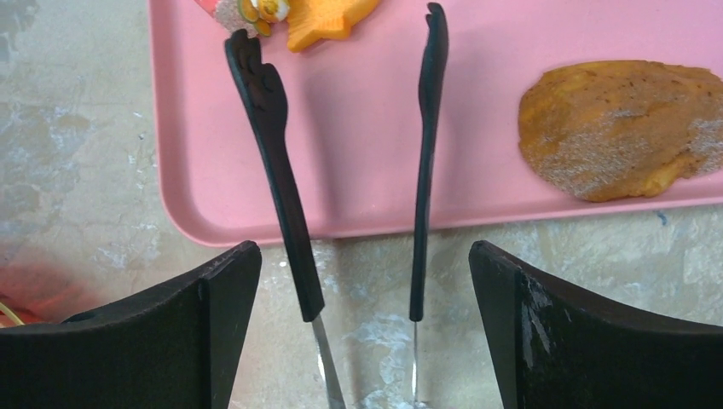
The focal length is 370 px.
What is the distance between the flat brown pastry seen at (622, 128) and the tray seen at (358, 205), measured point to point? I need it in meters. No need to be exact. Around 0.12 meters.
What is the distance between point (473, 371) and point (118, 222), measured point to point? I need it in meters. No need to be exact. Around 0.21 meters.
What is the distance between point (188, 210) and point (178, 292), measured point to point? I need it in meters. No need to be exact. Around 0.12 meters.
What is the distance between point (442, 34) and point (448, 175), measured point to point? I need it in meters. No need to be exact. Around 0.06 meters.
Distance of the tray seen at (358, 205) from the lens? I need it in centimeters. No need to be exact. Around 19 centimeters.
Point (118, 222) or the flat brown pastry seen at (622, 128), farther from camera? Point (118, 222).
